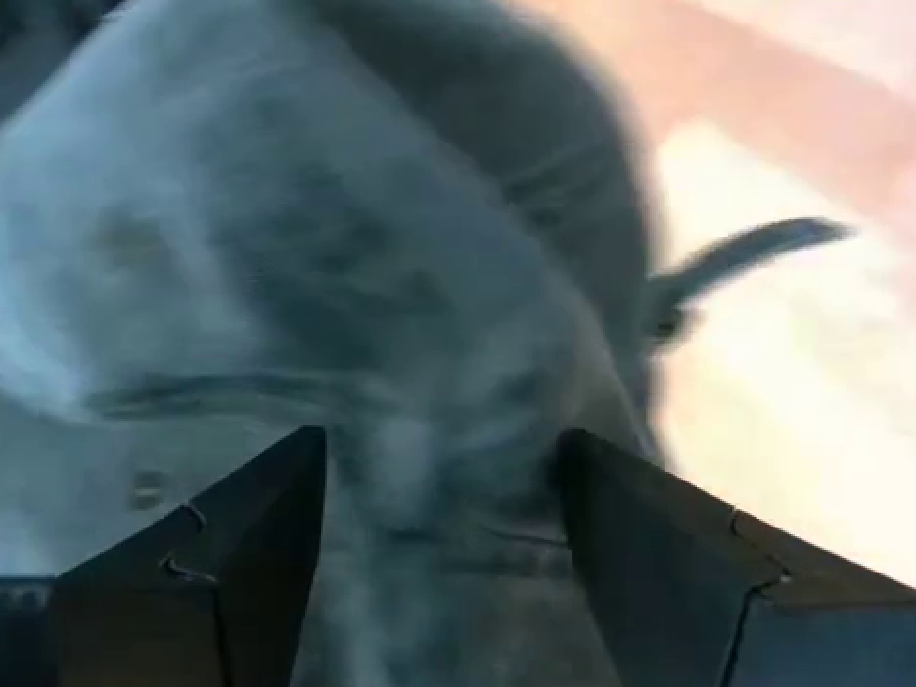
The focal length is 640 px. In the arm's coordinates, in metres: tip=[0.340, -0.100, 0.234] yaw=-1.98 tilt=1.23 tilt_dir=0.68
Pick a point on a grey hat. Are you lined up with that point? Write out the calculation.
Grey hat: at (325, 321)
Going straight down, the gripper lands at: (447, 455)
Gap right in the picture ≈ -0.005 m
Gap up in the picture ≈ 0.023 m
Picture right, in the arm's axes = (cos(yaw), sin(yaw)) = (cos(-1.98), sin(-1.98)) = (-0.398, -0.917)
Picture up, in the arm's axes = (-sin(yaw), cos(yaw)) = (0.917, -0.398)
Move = gap right · picture right + gap up · picture up = -0.005 · (-0.398, -0.917) + 0.023 · (0.917, -0.398) = (0.023, -0.005) m
Target = tip + move = (0.340, -0.100) + (0.023, -0.005) = (0.363, -0.105) m
Length of the move = √(0.023² + (-0.005)²) = 0.024 m
Lined up (within 0.02 m)? 0.024 ≥ 0.02, so no
